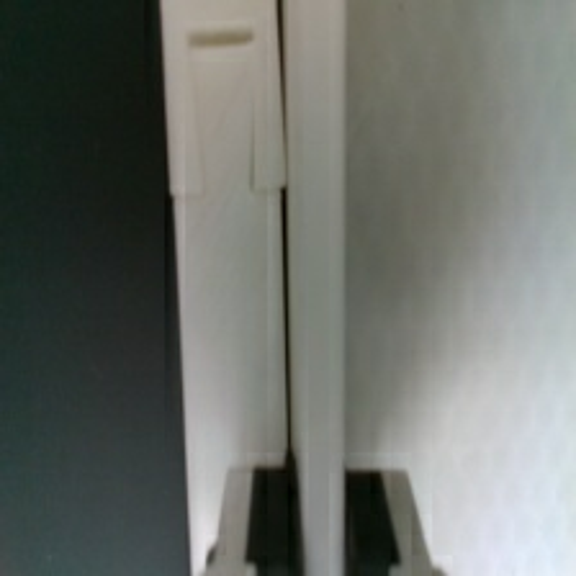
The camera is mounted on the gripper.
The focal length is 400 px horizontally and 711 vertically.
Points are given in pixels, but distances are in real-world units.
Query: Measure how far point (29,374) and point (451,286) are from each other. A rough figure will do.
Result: 4 in.
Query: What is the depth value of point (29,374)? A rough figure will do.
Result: 4 in.
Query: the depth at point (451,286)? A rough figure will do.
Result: 4 in.
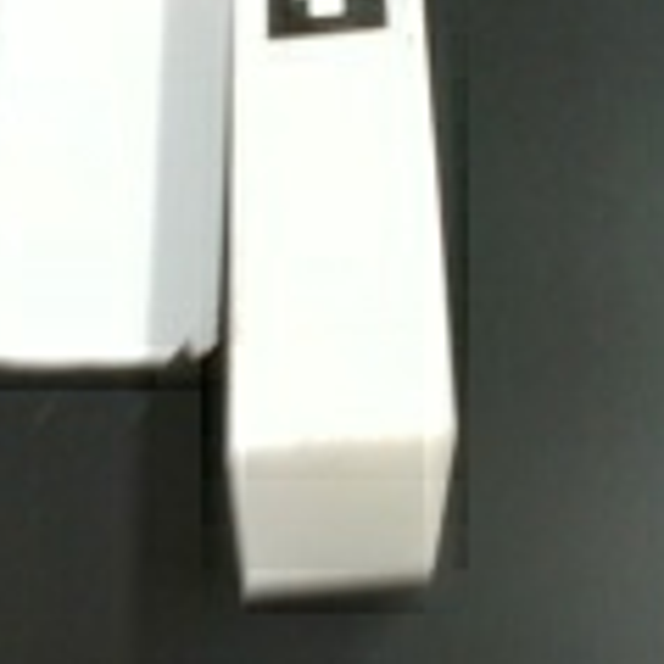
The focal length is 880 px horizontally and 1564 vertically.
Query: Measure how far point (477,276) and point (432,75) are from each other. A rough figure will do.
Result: 1 in.
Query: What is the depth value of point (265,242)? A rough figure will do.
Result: 5 in.
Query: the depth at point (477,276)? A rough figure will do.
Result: 6 in.
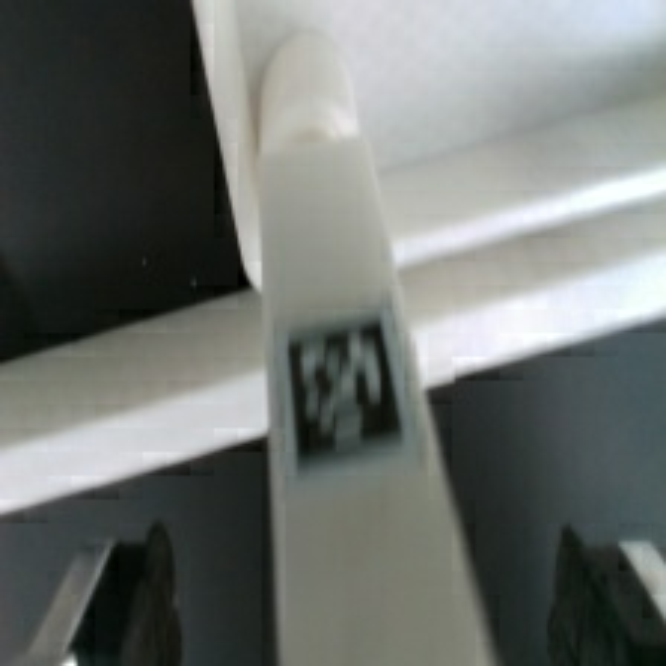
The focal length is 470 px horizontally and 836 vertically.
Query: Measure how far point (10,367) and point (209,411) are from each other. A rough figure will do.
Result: 4 in.
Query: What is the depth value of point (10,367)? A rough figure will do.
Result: 8 in.
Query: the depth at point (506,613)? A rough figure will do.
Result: 13 in.
